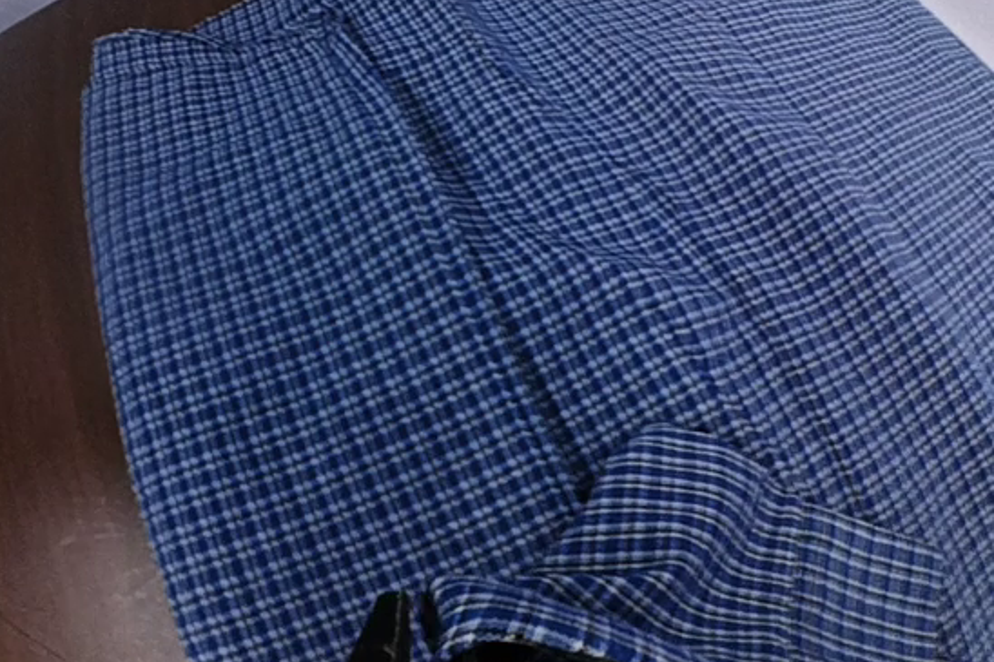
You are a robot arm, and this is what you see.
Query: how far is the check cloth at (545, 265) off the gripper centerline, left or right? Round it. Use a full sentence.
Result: The arm's lateral step to align the jaws with the check cloth at (545, 265) is 0.04 metres right.
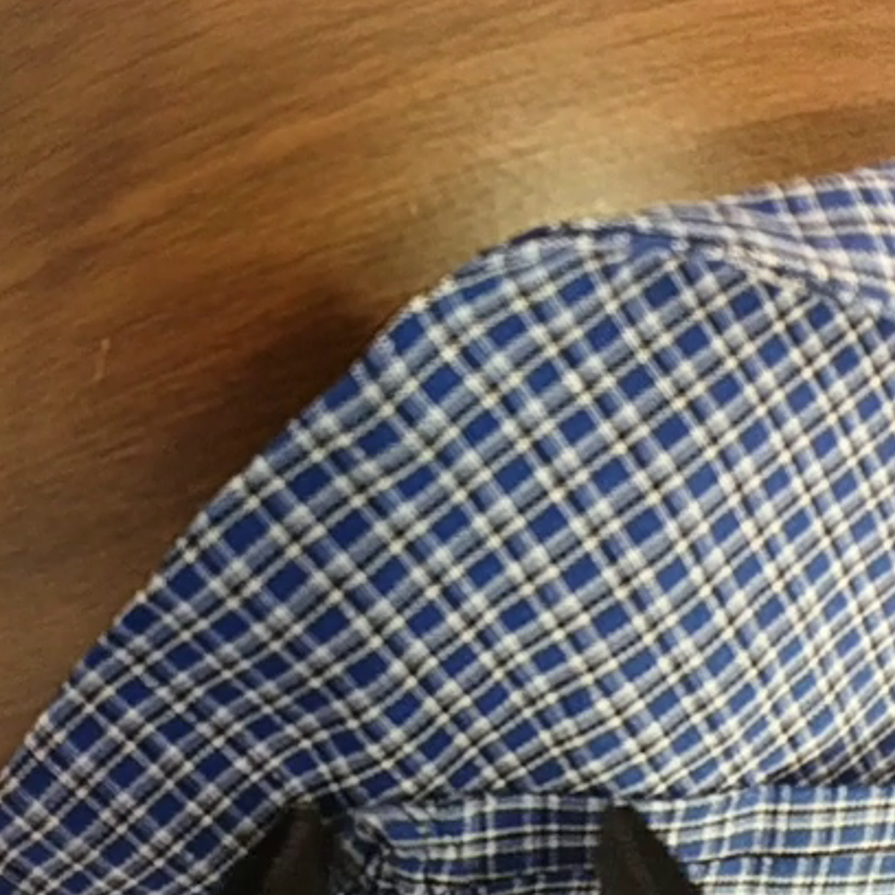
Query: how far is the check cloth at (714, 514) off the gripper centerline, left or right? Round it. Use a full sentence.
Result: The arm's lateral step to align the jaws with the check cloth at (714, 514) is 0.03 metres right.
